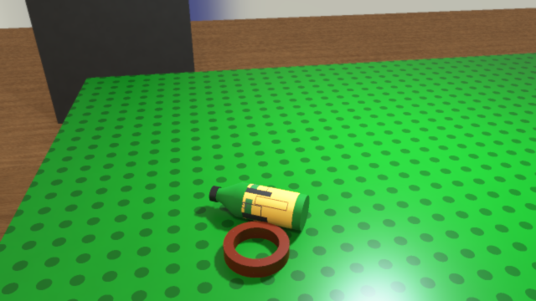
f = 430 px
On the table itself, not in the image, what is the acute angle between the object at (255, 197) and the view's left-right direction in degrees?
~19 deg.
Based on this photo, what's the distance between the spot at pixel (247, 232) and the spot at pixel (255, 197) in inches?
~2.5 inches.
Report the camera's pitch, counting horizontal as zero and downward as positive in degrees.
~30 deg.
